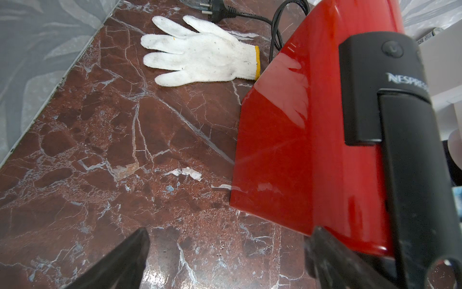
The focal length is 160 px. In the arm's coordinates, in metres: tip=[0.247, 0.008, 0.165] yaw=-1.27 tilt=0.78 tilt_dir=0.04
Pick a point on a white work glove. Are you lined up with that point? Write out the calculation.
White work glove: at (207, 55)
Spot straight below the gripper: (204, 210)
Gap right in the image ≈ -0.005 m
Gap up in the image ≈ 0.249 m
Image right, in the arm's axes = (cos(yaw), sin(yaw)) = (cos(-1.27), sin(-1.27)) = (0.296, -0.955)
Image up, in the arm's axes = (-sin(yaw), cos(yaw)) = (0.955, 0.296)
Move = gap right × image right + gap up × image up = -0.005 × (0.296, -0.955) + 0.249 × (0.955, 0.296) = (0.236, 0.078) m
Target = tip + move = (0.247, 0.008) + (0.236, 0.078) = (0.483, 0.086) m
Distance to move = √(0.236² + 0.078²) = 0.249 m
Lined up (within 0.02 m)? 0.249 ≥ 0.02, so no
